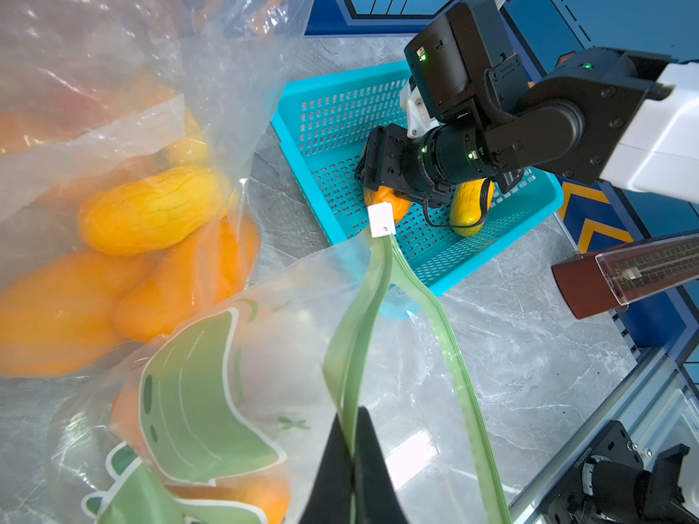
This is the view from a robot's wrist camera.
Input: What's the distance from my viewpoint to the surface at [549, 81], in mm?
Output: Approx. 181 millimetres.
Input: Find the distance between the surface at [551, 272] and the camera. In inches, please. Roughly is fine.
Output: Approx. 20 inches.
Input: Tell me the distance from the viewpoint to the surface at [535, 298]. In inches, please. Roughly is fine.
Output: Approx. 19 inches.
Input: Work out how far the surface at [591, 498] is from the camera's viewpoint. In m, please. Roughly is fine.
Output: Approx. 0.39 metres.
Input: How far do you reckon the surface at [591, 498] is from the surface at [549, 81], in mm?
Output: Approx. 488 millimetres.
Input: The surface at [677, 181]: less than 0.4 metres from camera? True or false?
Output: True.
